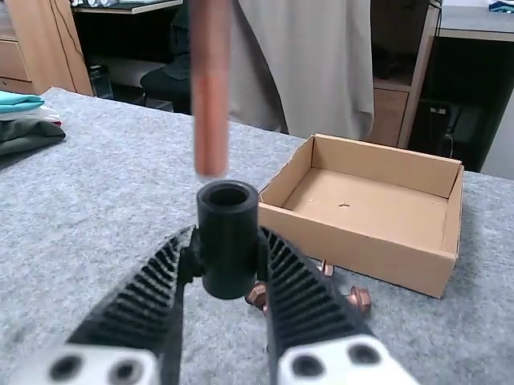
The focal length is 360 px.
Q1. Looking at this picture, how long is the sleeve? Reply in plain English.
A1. Roughly 0.042 metres.

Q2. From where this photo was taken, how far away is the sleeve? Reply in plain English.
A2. Approximately 0.111 metres.

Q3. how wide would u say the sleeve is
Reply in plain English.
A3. That'd be about 0.019 metres.

